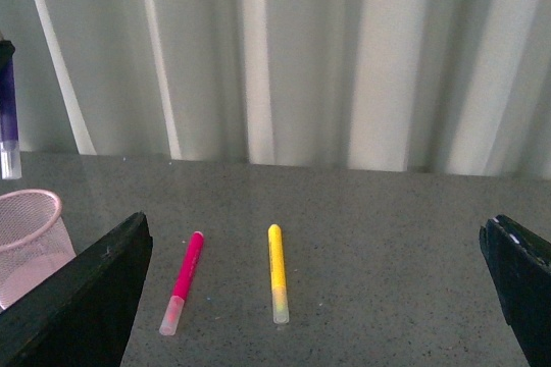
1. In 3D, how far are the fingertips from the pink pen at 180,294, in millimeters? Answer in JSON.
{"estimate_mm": 369}
